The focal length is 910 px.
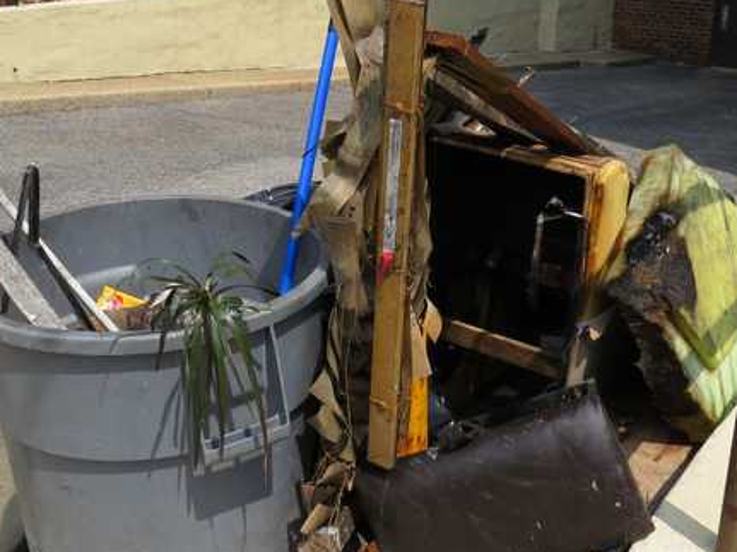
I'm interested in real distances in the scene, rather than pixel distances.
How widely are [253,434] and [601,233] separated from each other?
1.05 meters

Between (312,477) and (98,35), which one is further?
(98,35)

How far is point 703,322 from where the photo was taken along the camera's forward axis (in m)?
2.43

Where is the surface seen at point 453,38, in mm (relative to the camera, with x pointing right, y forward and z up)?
(187, 1973, 519)

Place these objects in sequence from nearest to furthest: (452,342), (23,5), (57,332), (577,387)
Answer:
(57,332) < (577,387) < (452,342) < (23,5)

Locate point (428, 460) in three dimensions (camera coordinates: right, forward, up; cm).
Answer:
(15, 221, -45)

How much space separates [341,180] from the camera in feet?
6.59

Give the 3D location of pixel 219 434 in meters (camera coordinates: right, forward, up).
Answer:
(-0.31, 1.94, -0.33)

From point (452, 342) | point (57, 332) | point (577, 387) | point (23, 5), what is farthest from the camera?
point (23, 5)

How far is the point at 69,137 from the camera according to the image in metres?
7.74

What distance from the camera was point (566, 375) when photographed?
2.36m

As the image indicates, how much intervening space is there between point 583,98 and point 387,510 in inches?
406

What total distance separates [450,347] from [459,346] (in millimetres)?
138

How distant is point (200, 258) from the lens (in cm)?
263

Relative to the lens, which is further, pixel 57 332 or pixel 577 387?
pixel 577 387

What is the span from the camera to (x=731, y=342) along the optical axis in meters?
2.60

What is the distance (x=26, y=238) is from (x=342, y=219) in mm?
899

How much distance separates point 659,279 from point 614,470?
574mm

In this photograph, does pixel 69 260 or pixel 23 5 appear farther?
pixel 23 5

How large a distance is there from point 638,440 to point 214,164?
501 cm

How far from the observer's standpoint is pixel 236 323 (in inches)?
74.9

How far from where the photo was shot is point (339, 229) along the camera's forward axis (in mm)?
2029

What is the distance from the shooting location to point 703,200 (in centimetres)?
264
